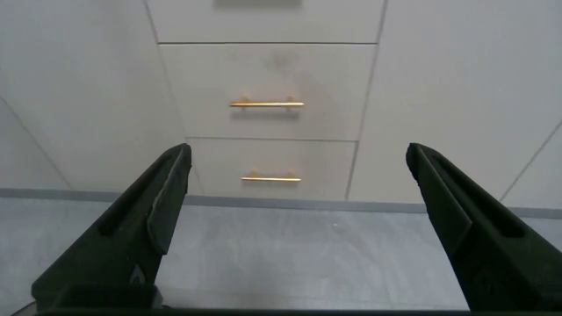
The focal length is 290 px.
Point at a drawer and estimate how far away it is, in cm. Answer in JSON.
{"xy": [317, 74], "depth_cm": 53.8}
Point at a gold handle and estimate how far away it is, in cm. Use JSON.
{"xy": [244, 104], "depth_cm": 57.8}
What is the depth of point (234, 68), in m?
0.542
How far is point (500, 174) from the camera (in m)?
0.695
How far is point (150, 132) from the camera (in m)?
0.669
